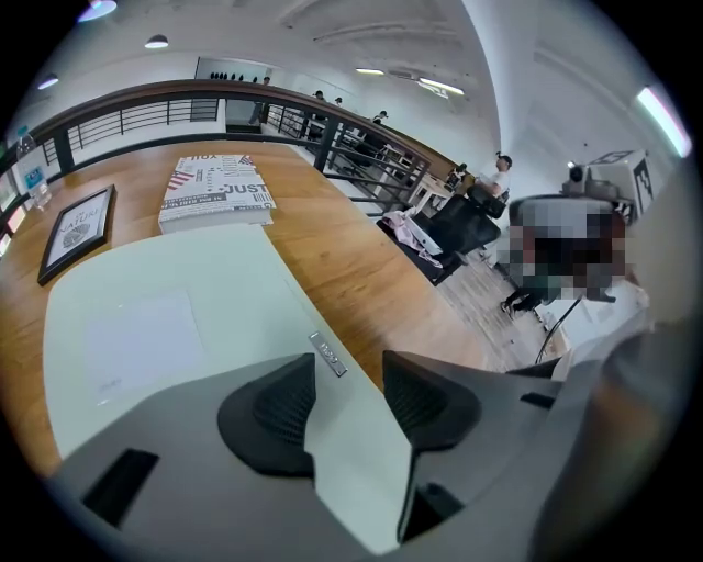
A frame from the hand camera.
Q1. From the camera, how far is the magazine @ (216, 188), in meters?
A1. 0.21 m

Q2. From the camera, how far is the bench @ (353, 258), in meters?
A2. 0.29 m

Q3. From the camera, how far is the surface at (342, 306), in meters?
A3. 0.22 m

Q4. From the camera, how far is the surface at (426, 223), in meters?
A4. 1.15 m

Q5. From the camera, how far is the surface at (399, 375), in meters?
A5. 0.07 m

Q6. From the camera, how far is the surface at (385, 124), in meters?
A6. 4.30 m

